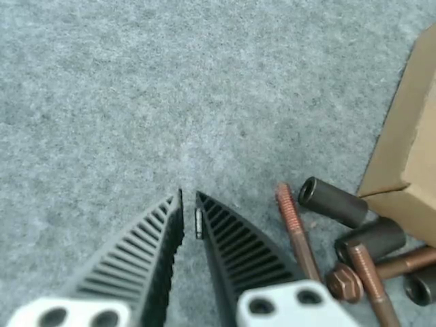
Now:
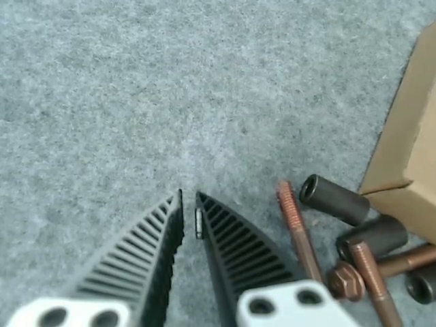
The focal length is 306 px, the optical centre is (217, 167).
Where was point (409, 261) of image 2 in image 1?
[407, 263]
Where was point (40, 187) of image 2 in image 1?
[40, 190]
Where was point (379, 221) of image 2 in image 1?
[377, 224]
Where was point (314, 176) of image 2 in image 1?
[312, 179]
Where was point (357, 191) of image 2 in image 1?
[355, 193]
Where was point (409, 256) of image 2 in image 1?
[407, 258]
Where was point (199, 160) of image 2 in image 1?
[199, 163]
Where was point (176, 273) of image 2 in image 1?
[176, 275]
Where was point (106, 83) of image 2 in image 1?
[106, 86]
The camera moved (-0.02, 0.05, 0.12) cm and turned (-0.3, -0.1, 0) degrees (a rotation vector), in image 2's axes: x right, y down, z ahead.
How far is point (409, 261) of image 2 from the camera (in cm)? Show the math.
Match in image 1: (407, 263)
Lens distortion: small
With the camera's turn undone = (407, 263) rotated by (0.3, 0.1, 0) degrees = (407, 261)
Parallax in x = 407 - 409 = -2 px, too small to triangulate
Depth ≈ 16.5 cm
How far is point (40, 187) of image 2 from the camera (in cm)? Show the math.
Match in image 1: (40, 190)
Lens distortion: small
With the camera's turn undone = (40, 190) rotated by (0.3, 0.1, 0) degrees = (41, 188)
Parallax in x = 41 - 40 = 1 px, too small to triangulate
Depth ≈ 15.4 cm
